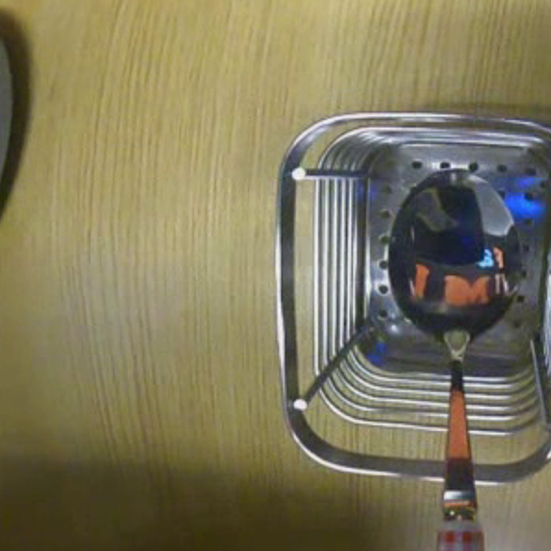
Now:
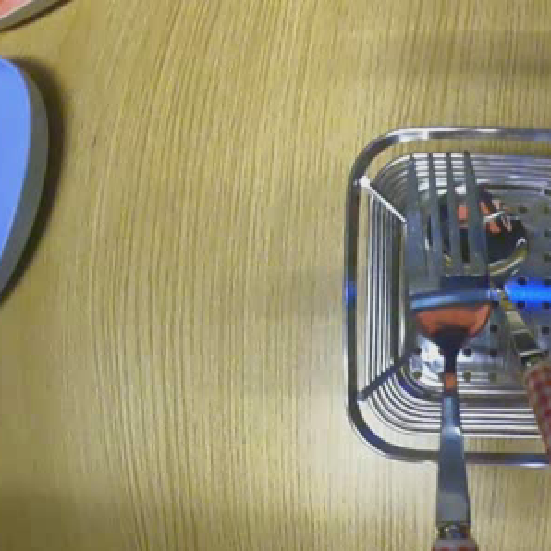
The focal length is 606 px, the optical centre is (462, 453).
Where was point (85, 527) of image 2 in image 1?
[67, 473]
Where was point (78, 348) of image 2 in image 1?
[48, 301]
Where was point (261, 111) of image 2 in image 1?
[223, 53]
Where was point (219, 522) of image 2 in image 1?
[193, 471]
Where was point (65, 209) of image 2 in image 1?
[27, 161]
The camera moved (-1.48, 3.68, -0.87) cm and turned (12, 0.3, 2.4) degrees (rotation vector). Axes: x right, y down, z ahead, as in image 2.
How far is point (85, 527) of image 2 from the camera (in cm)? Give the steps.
Same point in image 1: (67, 473)
Lens distortion: too large to triangulate
Depth ≈ 30.3 cm
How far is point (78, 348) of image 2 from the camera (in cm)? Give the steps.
Same point in image 1: (48, 301)
Lens distortion: too large to triangulate
Depth ≈ 27.0 cm
